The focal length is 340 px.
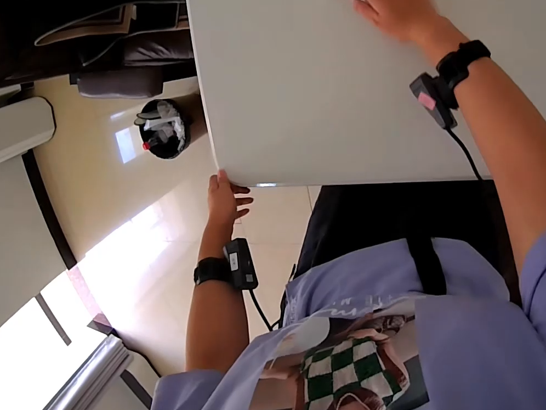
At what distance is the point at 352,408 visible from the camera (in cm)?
18.8

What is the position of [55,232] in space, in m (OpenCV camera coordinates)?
(-1.708, 0.242, 2.234)

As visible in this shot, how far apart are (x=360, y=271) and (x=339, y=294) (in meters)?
0.041

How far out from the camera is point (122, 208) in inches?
94.17

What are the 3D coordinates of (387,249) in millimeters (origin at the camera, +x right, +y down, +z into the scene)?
(147, 59, 417)

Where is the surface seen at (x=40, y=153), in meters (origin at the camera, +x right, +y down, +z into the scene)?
(-1.672, -0.325, 1.961)

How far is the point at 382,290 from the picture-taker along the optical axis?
0.358 meters

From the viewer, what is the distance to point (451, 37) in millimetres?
301

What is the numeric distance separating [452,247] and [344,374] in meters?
0.249

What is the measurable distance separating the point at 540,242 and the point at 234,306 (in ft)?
1.217

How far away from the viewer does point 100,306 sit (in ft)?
8.589

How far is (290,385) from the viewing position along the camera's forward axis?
0.741 ft

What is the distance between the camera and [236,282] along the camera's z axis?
1.468 feet

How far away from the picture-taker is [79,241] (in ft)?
7.501

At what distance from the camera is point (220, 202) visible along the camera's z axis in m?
0.541
